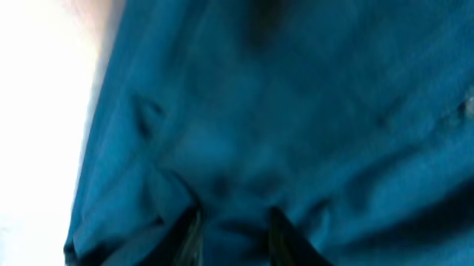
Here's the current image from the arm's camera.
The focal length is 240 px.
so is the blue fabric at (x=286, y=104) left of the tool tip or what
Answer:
no
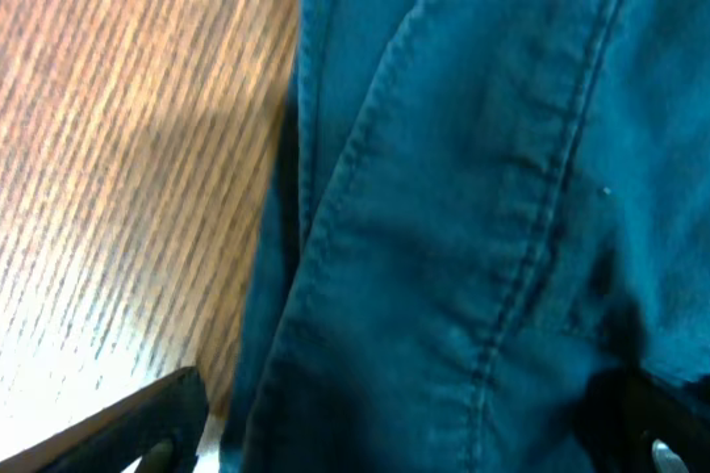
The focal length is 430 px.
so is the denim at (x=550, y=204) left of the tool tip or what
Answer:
no
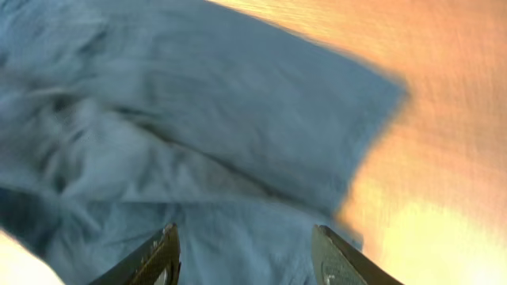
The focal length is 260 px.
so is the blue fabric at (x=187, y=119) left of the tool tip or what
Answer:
yes
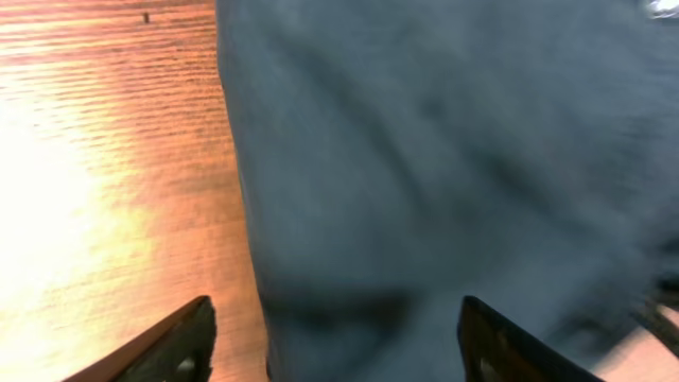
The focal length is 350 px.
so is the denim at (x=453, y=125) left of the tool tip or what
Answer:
no
